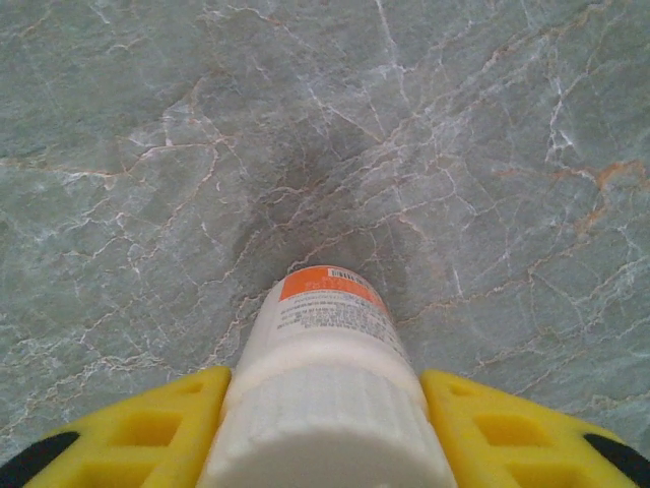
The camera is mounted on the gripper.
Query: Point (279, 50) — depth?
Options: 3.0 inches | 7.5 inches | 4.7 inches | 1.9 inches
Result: 4.7 inches
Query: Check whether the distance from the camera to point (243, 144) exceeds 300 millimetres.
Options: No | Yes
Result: No
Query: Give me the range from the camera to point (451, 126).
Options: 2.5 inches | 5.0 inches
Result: 5.0 inches
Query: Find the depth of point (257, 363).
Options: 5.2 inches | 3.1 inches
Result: 3.1 inches
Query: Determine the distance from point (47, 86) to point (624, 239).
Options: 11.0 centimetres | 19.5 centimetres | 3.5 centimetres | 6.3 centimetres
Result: 19.5 centimetres
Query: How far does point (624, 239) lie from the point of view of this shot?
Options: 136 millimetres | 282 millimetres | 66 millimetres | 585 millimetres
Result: 136 millimetres
